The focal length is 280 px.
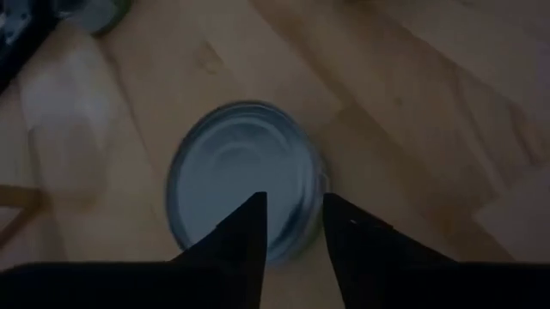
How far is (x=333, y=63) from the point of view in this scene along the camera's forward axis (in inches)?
6.36

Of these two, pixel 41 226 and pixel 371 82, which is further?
pixel 41 226

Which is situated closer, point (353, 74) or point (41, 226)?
point (353, 74)

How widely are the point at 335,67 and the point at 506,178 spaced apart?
3.86 inches

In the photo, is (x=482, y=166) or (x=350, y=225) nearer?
(x=350, y=225)

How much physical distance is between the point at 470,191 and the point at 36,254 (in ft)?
1.10

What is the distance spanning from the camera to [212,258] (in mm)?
57

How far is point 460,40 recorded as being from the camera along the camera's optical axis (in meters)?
0.13

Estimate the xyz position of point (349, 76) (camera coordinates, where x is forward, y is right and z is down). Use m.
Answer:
(0.156, 0.040, -0.045)

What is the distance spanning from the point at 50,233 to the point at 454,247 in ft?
1.01

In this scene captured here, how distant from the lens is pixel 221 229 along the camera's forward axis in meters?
0.07

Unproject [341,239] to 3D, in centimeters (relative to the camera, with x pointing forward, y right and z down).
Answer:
(8.7, 2.0, 2.6)

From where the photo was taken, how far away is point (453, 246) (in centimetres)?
11.6

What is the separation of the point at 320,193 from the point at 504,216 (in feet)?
0.24

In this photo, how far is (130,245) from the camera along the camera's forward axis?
199 millimetres

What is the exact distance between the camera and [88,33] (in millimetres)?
287

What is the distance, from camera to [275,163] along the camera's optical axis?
0.13m
